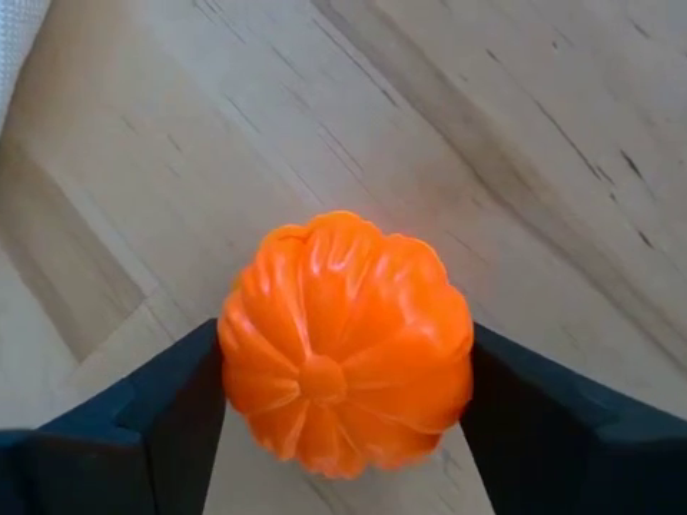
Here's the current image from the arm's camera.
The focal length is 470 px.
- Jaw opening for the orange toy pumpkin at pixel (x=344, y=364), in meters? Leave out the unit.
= 0.048
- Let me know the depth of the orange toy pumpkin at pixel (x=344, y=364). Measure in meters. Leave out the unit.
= 0.083
